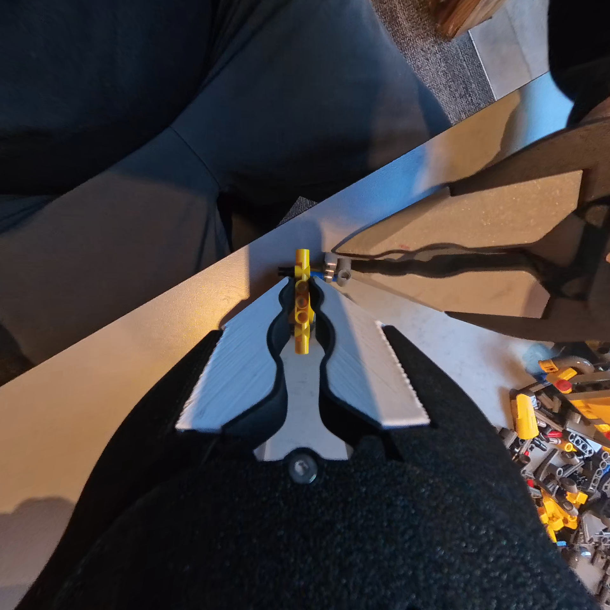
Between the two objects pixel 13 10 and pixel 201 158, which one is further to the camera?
pixel 201 158

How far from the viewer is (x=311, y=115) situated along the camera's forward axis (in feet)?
0.826

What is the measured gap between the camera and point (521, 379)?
8.06 inches

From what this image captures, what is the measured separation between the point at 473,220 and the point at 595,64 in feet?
0.302

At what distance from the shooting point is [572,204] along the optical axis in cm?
9.6

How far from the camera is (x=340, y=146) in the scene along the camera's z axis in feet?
0.882

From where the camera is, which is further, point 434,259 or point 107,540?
point 434,259

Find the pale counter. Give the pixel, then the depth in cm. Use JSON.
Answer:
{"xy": [132, 346], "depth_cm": 15.5}

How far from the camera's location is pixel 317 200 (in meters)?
0.309

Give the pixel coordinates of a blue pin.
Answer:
(317, 274)

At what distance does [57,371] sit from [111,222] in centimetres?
13.9

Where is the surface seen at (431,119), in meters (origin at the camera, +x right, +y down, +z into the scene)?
(0.141, -0.206, 0.284)

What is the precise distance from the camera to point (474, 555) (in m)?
0.041

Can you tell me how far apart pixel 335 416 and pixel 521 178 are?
0.111 m

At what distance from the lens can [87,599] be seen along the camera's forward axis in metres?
0.037

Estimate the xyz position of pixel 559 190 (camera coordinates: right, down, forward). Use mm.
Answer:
(95, -43, 95)

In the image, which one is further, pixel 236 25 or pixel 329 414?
pixel 236 25

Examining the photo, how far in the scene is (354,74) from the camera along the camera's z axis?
0.830 ft

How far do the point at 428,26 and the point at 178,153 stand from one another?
113.9 centimetres

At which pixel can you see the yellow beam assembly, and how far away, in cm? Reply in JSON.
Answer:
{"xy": [302, 305], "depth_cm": 14.2}
